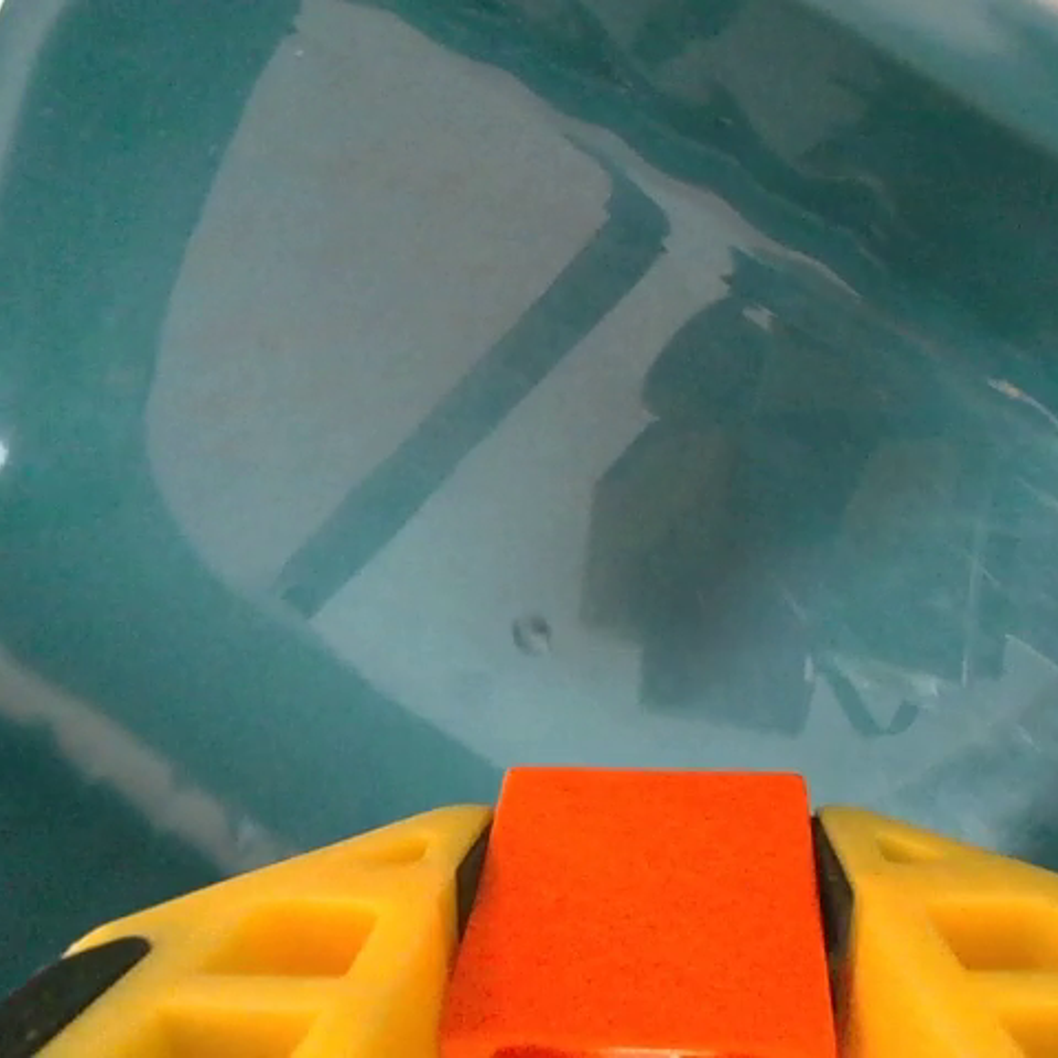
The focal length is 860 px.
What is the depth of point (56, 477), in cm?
14.1
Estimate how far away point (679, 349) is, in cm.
11.5
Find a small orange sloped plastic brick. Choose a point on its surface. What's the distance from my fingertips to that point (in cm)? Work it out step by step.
Where the fingertips would meet: pixel (656, 845), depth ≈ 9.3 cm
Small orange sloped plastic brick: pixel (646, 920), depth ≈ 7.5 cm
Forward = object depth - fingertip depth = 7.5 - 9.3 = -1.8 cm
Right of the fingertips ≈ -0.1 cm
Down from the fingertips ≈ 0.0 cm
Straight-line distance = √(forward² + right² + down²) = √((-1.8)² + (-0.1)² + 0.0²) = 1.8 cm
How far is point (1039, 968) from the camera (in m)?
0.070
